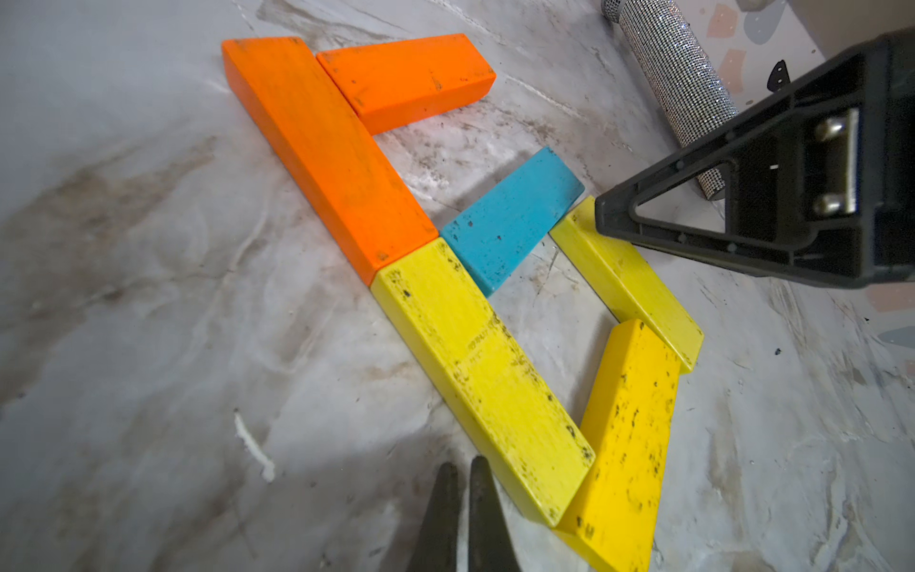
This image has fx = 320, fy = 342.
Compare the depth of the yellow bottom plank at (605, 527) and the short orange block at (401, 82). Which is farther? The short orange block.
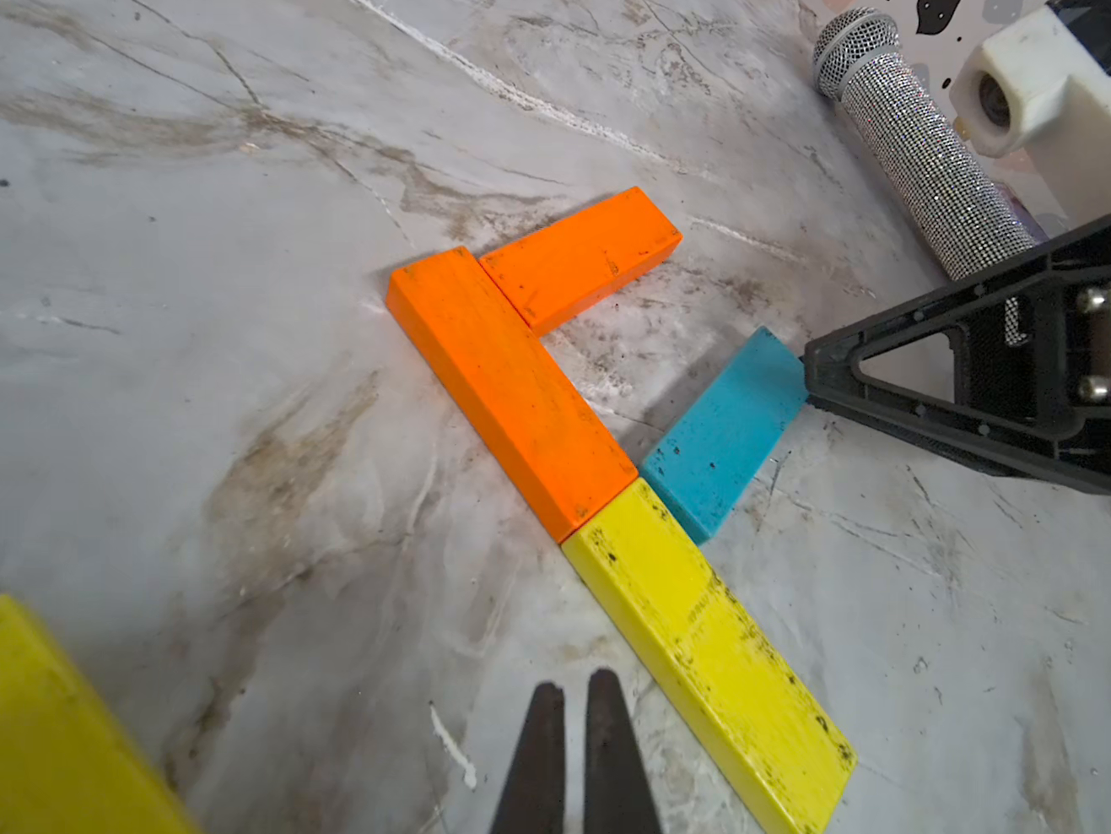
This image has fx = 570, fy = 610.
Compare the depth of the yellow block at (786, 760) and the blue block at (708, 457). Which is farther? The blue block.
